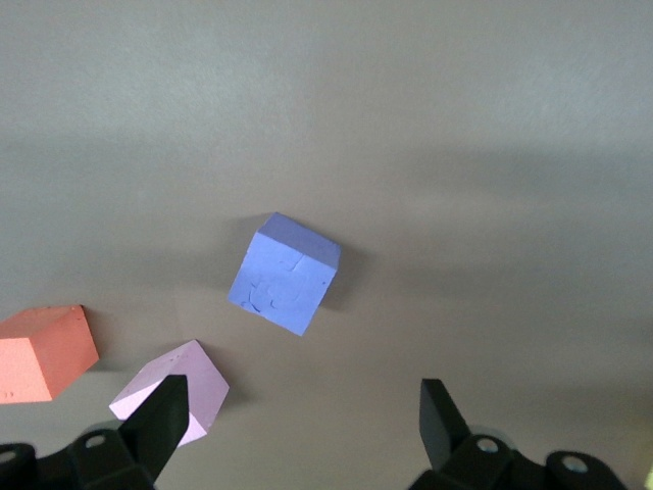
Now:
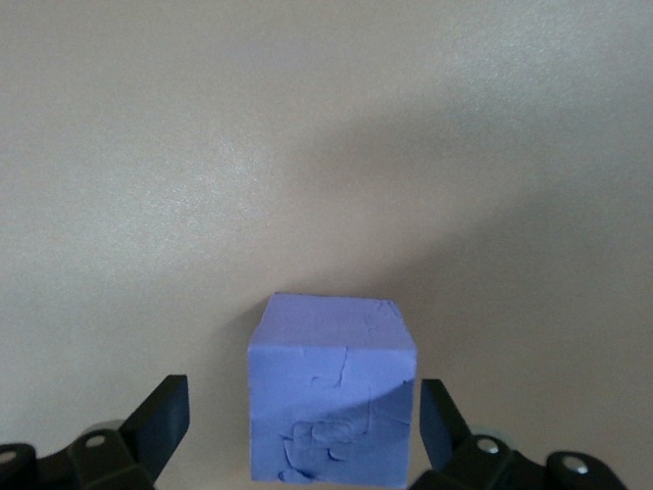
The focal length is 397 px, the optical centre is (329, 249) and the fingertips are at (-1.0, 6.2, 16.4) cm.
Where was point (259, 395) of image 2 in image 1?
[250, 258]
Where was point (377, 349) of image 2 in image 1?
[318, 261]
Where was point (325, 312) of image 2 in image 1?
[300, 234]
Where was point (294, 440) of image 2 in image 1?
[257, 288]
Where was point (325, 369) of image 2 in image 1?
[288, 259]
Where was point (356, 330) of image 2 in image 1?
[312, 249]
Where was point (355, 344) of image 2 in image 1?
[308, 255]
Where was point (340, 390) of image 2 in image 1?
[290, 273]
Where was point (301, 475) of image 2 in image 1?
[253, 307]
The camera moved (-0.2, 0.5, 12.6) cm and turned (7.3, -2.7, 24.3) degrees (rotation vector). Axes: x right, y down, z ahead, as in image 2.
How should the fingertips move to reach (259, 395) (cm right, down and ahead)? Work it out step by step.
In image 1: (250, 258)
Lens distortion: small
Corrected for the turn = (250, 258) rotated by (-7.3, 2.7, -24.3) degrees = (289, 336)
Parallax in y = 336 - 395 = -59 px
Pixels from centre = 336 - 249 = 87 px
Depth = (focal length * move down - pixels from centre * move ahead) / parallax = (397 * 0.5 - 87 * 12.6) / (-59) = (198.5 - 1096.2) / (-59) = -897.7 / (-59) = 15.2 cm
Right of the camera = (x - centre x) * depth / focal length = (259 - 329) * 15.2 / 397 = -2.7 cm
Down from the camera = (y - centre y) * depth / focal length = (395 - 249) * 15.2 / 397 = 5.6 cm
From the fingertips = (right, down, depth) - fingertips = (-2.7, 5.6, 15.2) - (-1.0, 6.2, 16.4) = (-1.7, -0.6, -1.2) cm
If I closed now, would that point be between the fingertips? yes
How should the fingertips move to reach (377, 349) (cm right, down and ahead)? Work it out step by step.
In image 1: (318, 261)
Lens distortion: small
Corrected for the turn = (318, 261) rotated by (-7.3, 2.7, -24.3) degrees = (353, 310)
Parallax in y = 310 - 349 = -39 px
Pixels from centre = 310 - 249 = 61 px
Depth = (focal length * move down - pixels from centre * move ahead) / parallax = (397 * 0.5 - 61 * 12.6) / (-39) = (198.5 - 768.6) / (-39) = -570.1 / (-39) = 14.6 cm
Right of the camera = (x - centre x) * depth / focal length = (377 - 329) * 14.6 / 397 = 1.8 cm
Down from the camera = (y - centre y) * depth / focal length = (349 - 249) * 14.6 / 397 = 3.7 cm
From the fingertips = (right, down, depth) - fingertips = (1.8, 3.7, 14.6) - (-1.0, 6.2, 16.4) = (2.8, -2.5, -1.8) cm
If I closed now, would that point be between the fingertips? no
